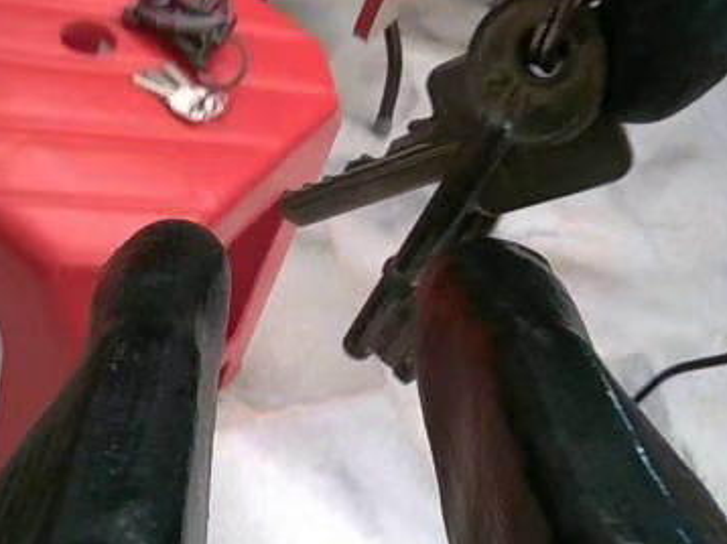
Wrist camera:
- Is the gap between the camera and the spot at pixel x=705, y=57 smaller than 0.05 meters? Reply YES or NO.
- NO
- The spot at pixel x=725, y=443 and the spot at pixel x=553, y=413: which one is nearer to the camera?
- the spot at pixel x=553, y=413
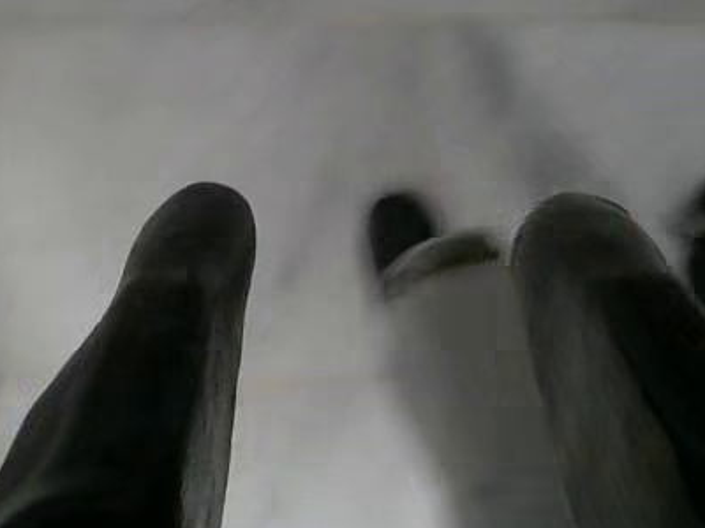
- Is the gap between the camera and the spot at pixel x=515, y=64 smaller than 0.35 meters? Reply YES or NO.
- NO
- The spot at pixel x=550, y=410 and the spot at pixel x=566, y=139: which one is nearer to the camera?
- the spot at pixel x=550, y=410
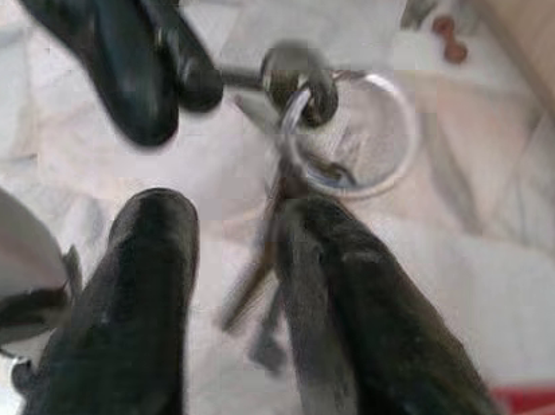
- Is the gap between the camera and the spot at pixel x=547, y=12 smaller than 0.36 meters? Reply YES or NO.
- NO
- The spot at pixel x=468, y=104 and the spot at pixel x=4, y=280: which one is nearer to the camera?
- the spot at pixel x=4, y=280
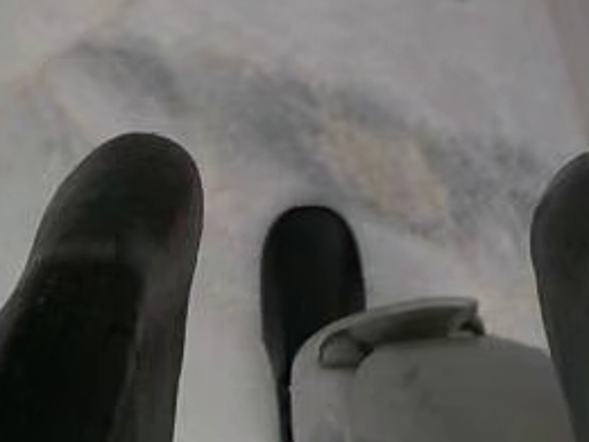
- Is the gap between the camera and the spot at pixel x=250, y=62 smaller than 0.29 meters? Reply YES or NO.
- NO
